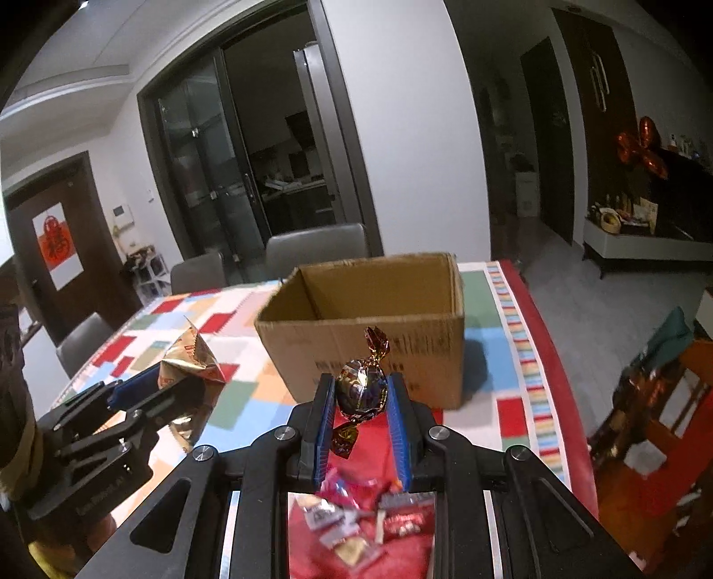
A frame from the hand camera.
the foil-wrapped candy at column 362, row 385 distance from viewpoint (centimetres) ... 11.4
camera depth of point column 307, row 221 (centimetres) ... 356.8
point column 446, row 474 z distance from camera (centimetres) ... 6.0
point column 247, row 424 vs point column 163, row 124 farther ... point column 163, row 124
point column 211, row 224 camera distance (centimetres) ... 177.4
